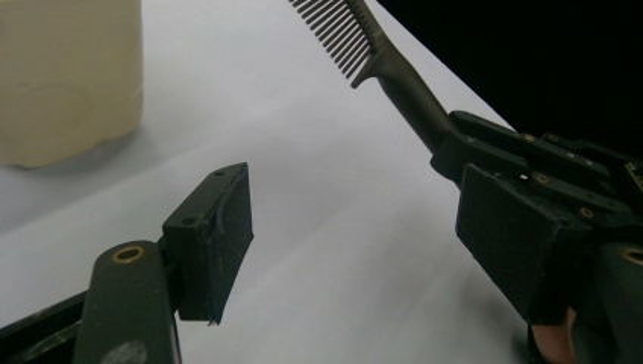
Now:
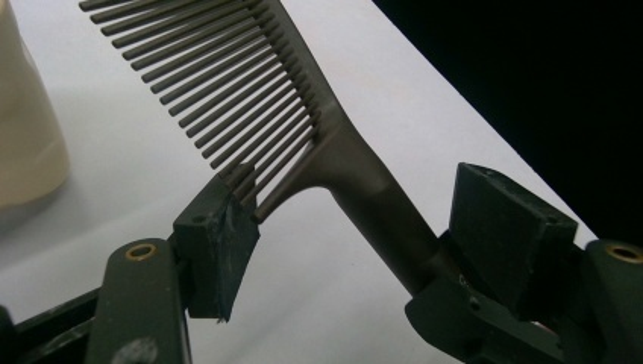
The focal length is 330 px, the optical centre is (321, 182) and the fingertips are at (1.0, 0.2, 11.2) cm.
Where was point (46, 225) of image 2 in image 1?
[124, 161]
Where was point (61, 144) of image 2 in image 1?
[141, 95]
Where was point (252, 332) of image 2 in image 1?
[288, 247]
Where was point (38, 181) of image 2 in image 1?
[123, 122]
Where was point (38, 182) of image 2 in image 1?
[122, 124]
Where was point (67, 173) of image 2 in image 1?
[140, 121]
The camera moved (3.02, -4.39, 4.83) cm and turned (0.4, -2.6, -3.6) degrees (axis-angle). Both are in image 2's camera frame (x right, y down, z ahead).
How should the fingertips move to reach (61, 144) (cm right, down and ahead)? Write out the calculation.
Same point in image 1: (141, 95)
Lens distortion: small
Without the rotation = (141, 95) rotated by (-0.4, 2.6, 3.6) degrees = (166, 89)
Disparity in x = 166 - 61 = 105 px
Pixels from centre = 166 - 321 = -155 px
Depth = (focal length * move right - pixels from centre * move ahead) / disparity = (330 * 3.02 - (-155) * 4.83) / 105 = (996.6 - (-748.65)) / 105 = 1745.25 / 105 = 16.6 cm
Right of the camera = (x - centre x) * depth / focal length = (61 - 321) * 16.6 / 330 = -13.1 cm
Down from the camera = (y - centre y) * depth / focal length = (144 - 182) * 16.6 / 330 = -1.9 cm
From the fingertips = (right, down, depth) - fingertips = (-13.1, -1.9, 16.6) - (1.0, 0.2, 11.2) = (-14.1, -2.1, 5.4) cm
If I closed now, would that point be between the fingertips? no
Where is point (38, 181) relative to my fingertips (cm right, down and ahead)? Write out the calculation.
Same point in image 1: (123, 122)
Lens distortion: small
Without the rotation = (123, 122) rotated by (-0.4, 2.6, 3.6) degrees = (147, 114)
Disparity in x = 147 - 38 = 109 px
Pixels from centre = 147 - 321 = -174 px
Depth = (focal length * move right - pixels from centre * move ahead) / disparity = (330 * 3.02 - (-174) * 4.83) / 109 = (996.6 - (-840.42)) / 109 = 1837.02 / 109 = 16.9 cm
Right of the camera ~ -14.7 cm
Down from the camera ~ -0.1 cm
From the fingertips = (right, down, depth) - fingertips = (-14.7, -0.1, 16.9) - (1.0, 0.2, 11.2) = (-15.7, -0.3, 5.7) cm
If I closed now, would that point be between the fingertips? no
